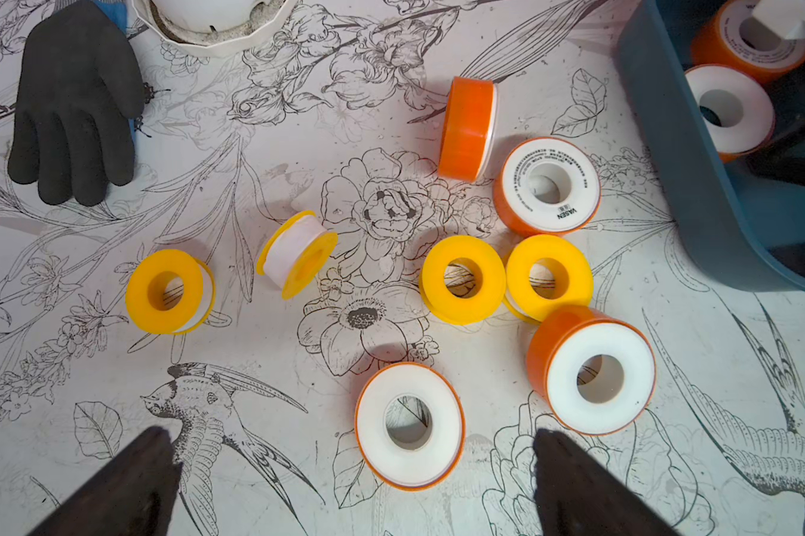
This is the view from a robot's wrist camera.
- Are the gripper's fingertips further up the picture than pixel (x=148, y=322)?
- No.
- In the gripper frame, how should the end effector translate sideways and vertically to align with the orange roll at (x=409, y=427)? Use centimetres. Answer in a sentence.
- To center the orange roll at (x=409, y=427) on the tool axis, the gripper moves 3.7 centimetres right and 16.1 centimetres down.
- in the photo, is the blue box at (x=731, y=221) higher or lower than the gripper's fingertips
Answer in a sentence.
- In the photo, the blue box at (x=731, y=221) appears higher than the gripper's fingertips.
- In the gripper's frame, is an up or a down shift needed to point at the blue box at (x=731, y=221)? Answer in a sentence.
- In the tool frame, pointing straight at the blue box at (x=731, y=221) requires the gripper to move down.
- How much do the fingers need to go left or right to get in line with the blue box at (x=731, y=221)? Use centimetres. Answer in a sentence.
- I need to move sideways to line up with the blue box at (x=731, y=221), and the move is 23.6 centimetres right.
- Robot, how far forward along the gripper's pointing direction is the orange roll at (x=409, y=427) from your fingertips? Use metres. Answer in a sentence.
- Along the gripper's pointing direction, the orange roll at (x=409, y=427) lies ahead of the fingertips by 0.132 metres.
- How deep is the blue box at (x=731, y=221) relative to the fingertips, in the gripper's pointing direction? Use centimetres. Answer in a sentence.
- The forward distance from the fingertips along the gripper's pointing direction to the blue box at (x=731, y=221) is 16.3 centimetres.
